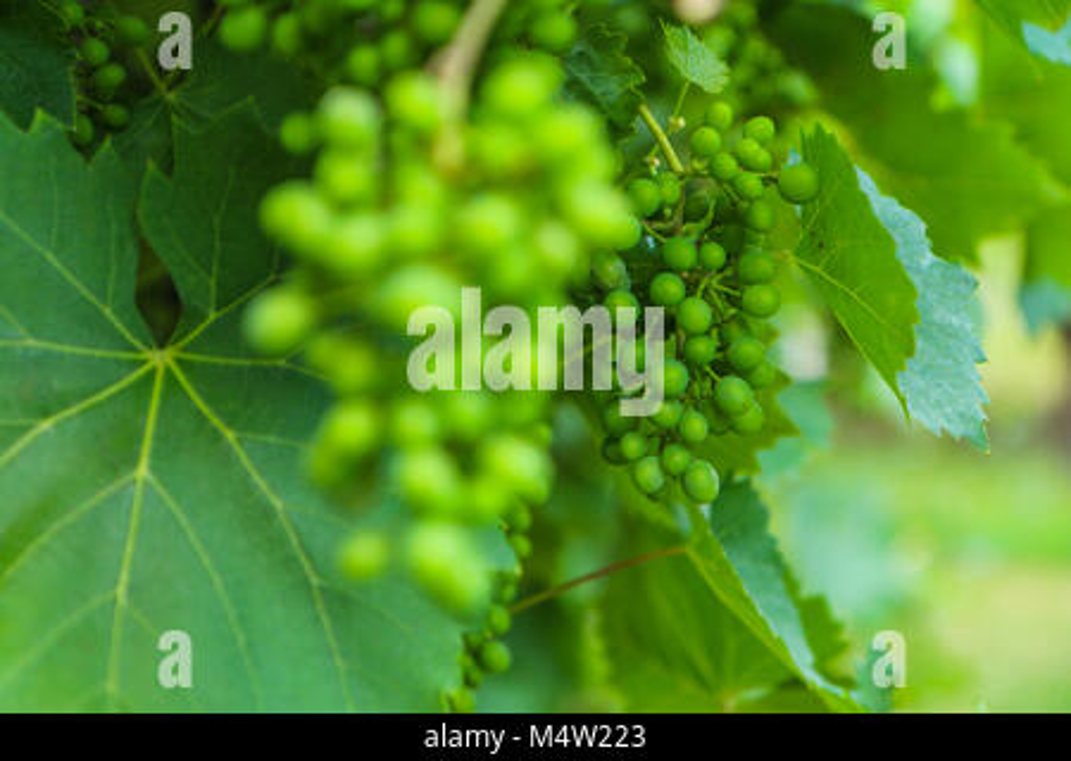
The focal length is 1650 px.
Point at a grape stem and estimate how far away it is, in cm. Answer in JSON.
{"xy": [596, 576], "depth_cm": 41.1}
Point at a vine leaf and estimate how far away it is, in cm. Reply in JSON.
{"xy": [893, 293], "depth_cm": 32.0}
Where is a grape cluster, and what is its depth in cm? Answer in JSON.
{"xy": [427, 260], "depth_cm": 21.6}
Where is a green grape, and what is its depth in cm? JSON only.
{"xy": [279, 322], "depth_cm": 21.4}
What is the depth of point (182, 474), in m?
0.318
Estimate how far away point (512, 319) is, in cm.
23.3
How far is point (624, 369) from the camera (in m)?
0.329
